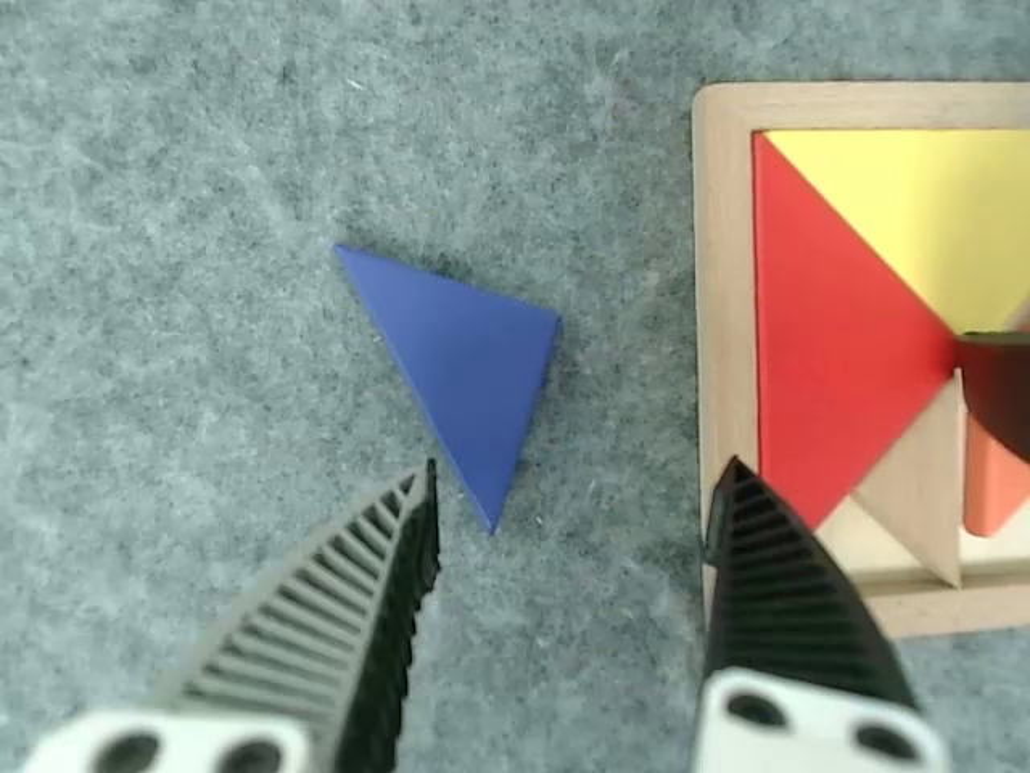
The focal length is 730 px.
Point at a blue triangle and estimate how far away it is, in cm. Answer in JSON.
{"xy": [459, 363], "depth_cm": 14.7}
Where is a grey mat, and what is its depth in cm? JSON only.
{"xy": [193, 194], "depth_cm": 15.0}
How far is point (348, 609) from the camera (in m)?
0.094
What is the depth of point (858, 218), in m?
0.157
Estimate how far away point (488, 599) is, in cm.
15.9
